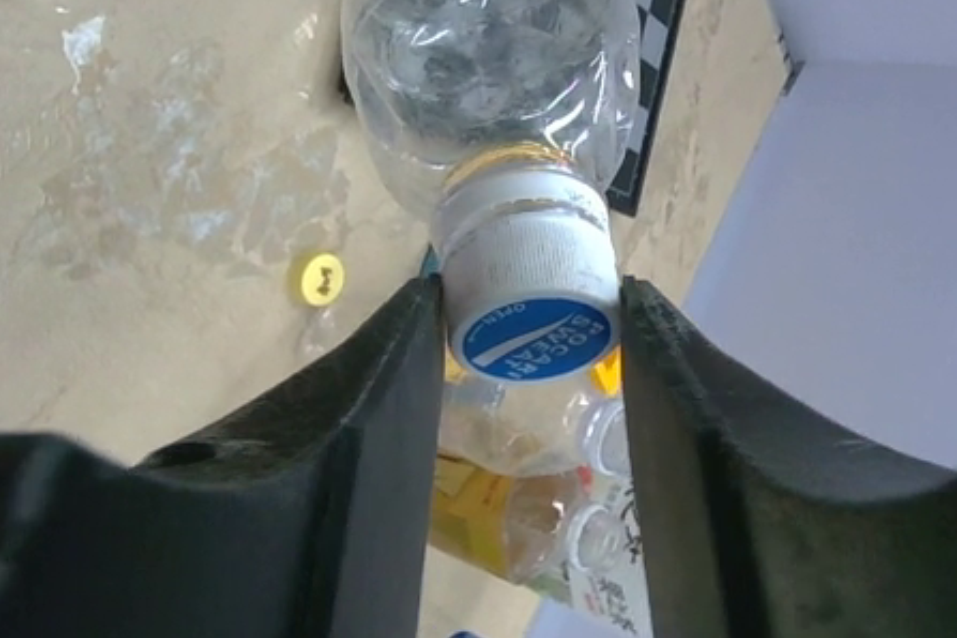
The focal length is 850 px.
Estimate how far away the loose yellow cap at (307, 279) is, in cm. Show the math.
Real size ~ 3.0 cm
Edges: (287, 279), (343, 279)
Size in the image = 343 - 287 = 56 px
Depth = focal length * real size / size in the image = 850 * 3.0 / 56 = 45.5 cm
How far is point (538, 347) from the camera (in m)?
0.141
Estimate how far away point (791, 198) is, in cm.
89.7
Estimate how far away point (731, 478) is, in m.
0.066
